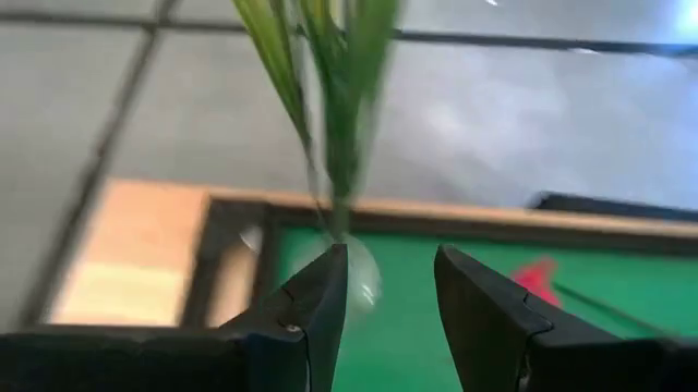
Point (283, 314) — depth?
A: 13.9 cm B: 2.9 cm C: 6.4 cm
C
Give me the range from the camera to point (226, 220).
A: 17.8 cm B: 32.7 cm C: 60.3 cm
B
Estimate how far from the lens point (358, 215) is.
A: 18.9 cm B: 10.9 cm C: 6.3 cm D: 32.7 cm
D
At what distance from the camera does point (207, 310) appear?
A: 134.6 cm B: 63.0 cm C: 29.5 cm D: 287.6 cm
C
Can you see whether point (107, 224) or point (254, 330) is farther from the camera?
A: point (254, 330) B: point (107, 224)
B
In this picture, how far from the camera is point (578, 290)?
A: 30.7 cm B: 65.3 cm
A
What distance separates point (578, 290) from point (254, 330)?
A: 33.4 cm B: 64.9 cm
A
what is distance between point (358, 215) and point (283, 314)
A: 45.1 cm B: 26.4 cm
B
